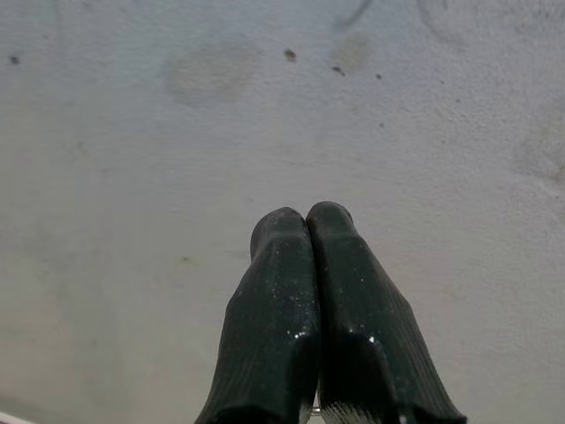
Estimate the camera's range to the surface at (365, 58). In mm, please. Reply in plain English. In camera coordinates, the surface at (365, 58) has a depth of 238mm.
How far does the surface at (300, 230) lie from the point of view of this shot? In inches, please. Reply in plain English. The camera sees the surface at (300, 230) at a depth of 3.2in.
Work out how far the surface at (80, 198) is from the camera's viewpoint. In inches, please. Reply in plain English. In camera coordinates, the surface at (80, 198) has a depth of 14.5in.
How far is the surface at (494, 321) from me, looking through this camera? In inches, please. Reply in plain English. The surface at (494, 321) has a depth from the camera of 12.2in.
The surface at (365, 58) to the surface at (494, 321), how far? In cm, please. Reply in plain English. In the real scene, the surface at (365, 58) and the surface at (494, 321) are separated by 25.0cm, point to point.
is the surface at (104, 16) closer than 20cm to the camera No
